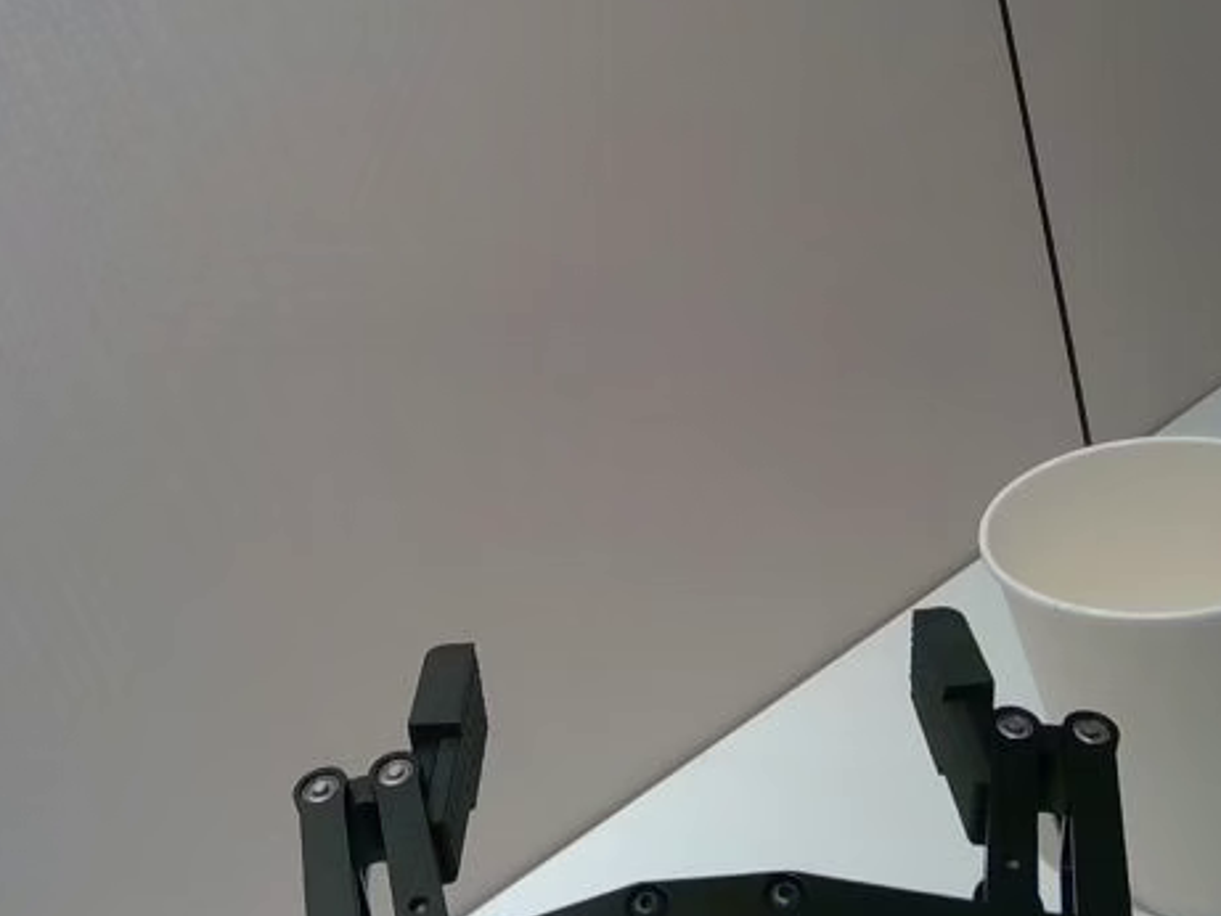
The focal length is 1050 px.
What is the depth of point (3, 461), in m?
0.288
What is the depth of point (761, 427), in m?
0.420
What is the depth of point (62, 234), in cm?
28.9
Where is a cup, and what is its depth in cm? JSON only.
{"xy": [1169, 676], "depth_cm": 24.5}
